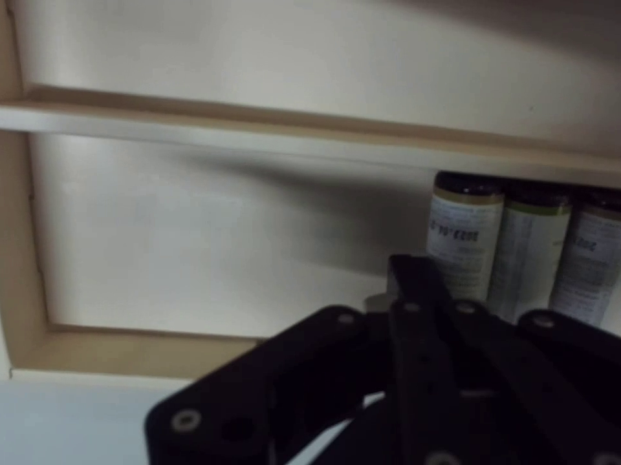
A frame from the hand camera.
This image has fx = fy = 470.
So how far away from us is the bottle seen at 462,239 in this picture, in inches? 6.1 inches, roughly.
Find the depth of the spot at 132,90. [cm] Roughly 15.8 centimetres.
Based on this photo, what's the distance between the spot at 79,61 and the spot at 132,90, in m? It comes to 0.017 metres.
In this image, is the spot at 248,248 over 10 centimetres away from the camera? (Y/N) Y
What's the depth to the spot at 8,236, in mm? Estimated at 156 millimetres.
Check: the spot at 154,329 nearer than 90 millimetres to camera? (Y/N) N
